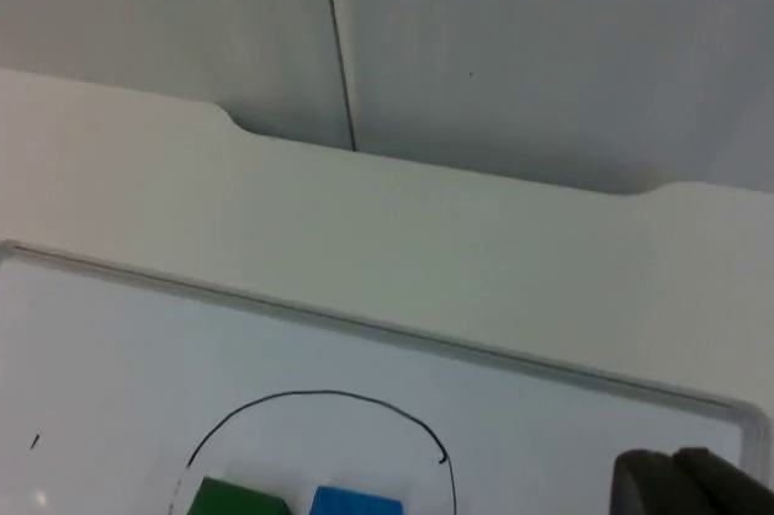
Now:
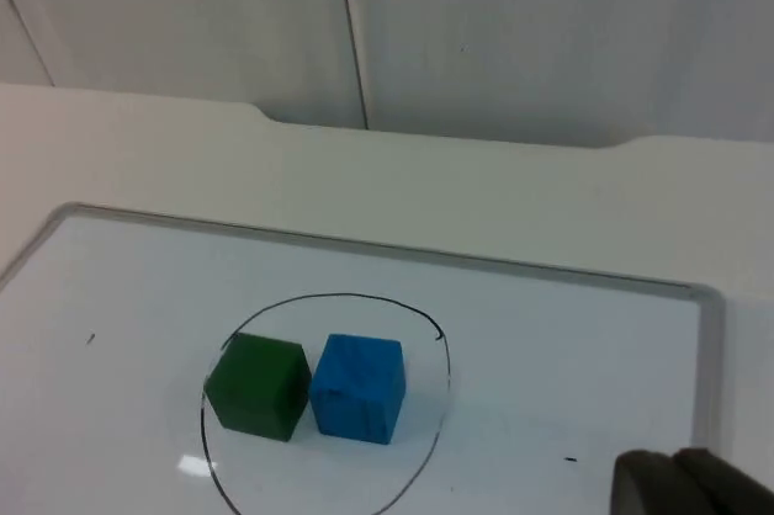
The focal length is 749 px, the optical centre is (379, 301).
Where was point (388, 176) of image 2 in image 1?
[381, 222]
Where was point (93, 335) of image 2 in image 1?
[37, 438]
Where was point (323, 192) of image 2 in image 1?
[305, 242]
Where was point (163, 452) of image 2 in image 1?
out of view
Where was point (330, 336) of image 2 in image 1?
[319, 489]
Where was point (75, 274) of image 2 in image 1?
[12, 347]
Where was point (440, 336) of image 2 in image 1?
[444, 459]
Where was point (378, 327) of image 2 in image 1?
[372, 441]
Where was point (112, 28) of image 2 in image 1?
[47, 14]
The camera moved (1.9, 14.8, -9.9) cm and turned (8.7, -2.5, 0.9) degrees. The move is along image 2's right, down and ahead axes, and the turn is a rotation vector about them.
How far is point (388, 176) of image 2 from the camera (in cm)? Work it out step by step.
In image 1: (381, 222)
Lens distortion: small
Without the rotation = (381, 222) rotated by (-8.7, 2.5, -0.9) degrees = (413, 336)
Parallax in y = 336 - 176 = 160 px
Pixels from centre = 336 - 301 = 35 px
Depth = (focal length · move down - pixels from centre · move ahead) / parallax = (749 · 14.8 - 35 · (-9.9)) / 160 = (11085.2 - (-346.5)) / 160 = 11431.7 / 160 = 71.4 cm
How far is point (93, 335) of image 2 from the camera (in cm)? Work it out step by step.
In image 1: (37, 438)
Lens distortion: small
Without the rotation = (37, 438) rotated by (-8.7, 2.5, -0.9) degrees = (66, 561)
Parallax in y = 561 - 335 = 226 px
Pixels from centre = 561 - 301 = 260 px
Depth = (focal length · move down - pixels from centre · move ahead) / parallax = (749 · 14.8 - 260 · (-9.9)) / 226 = (11085.2 - (-2574)) / 226 = 13659.2 / 226 = 60.4 cm
